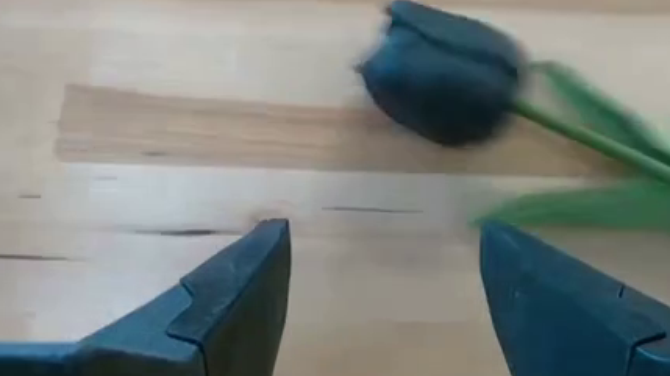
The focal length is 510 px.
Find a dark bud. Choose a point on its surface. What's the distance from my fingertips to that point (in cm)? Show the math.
Where the fingertips would meet: at (392, 247), depth ≈ 11.0 cm
Dark bud: at (444, 70), depth ≈ 14.3 cm
Ahead = object depth - fingertip depth = 14.3 - 11.0 = 3.3 cm
Right of the fingertips ≈ 1.8 cm
Down from the fingertips ≈ -4.4 cm
Straight-line distance = sqrt(ahead^2 + right^2 + down^2) = sqrt(3.3^2 + 1.8^2 + (-4.4)^2) = 5.8 cm
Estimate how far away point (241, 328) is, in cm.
7.0
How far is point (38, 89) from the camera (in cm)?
16.6
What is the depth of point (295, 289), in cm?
15.1
